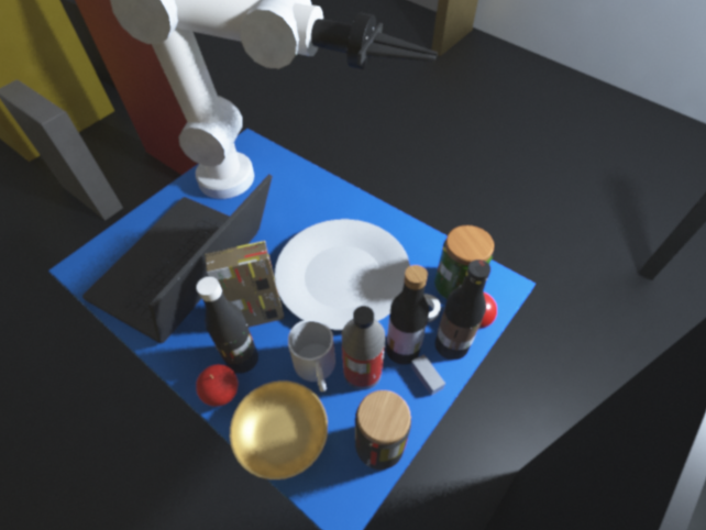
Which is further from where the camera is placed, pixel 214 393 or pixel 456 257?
pixel 456 257

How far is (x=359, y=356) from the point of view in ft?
2.21

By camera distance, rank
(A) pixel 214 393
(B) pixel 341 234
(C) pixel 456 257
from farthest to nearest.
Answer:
(B) pixel 341 234 > (C) pixel 456 257 > (A) pixel 214 393

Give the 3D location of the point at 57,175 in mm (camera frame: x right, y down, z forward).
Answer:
(-1486, -451, 2266)

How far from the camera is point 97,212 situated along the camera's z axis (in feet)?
7.34

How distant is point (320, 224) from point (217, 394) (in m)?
0.41

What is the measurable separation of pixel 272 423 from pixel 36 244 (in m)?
2.02

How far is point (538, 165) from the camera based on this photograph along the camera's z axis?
243.3 centimetres

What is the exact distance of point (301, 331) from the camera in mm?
777

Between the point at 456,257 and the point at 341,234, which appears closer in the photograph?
the point at 456,257

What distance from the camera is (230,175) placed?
104.0 cm

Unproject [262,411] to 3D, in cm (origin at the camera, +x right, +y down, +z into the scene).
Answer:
(-15.0, 24.2, 74.6)

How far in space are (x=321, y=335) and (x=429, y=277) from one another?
257 millimetres

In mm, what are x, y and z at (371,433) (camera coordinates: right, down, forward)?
(23, 219, 593)

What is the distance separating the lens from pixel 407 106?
9.040 feet

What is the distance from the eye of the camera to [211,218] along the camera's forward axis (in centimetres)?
100.2

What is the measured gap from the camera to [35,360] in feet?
5.87

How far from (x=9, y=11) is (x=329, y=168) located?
1666 mm

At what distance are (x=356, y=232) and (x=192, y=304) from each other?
1.178 ft

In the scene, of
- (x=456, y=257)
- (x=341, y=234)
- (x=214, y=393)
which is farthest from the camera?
(x=341, y=234)

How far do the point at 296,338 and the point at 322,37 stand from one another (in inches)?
19.89

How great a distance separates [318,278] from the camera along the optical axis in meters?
0.91

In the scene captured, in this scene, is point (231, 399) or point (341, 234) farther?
point (341, 234)
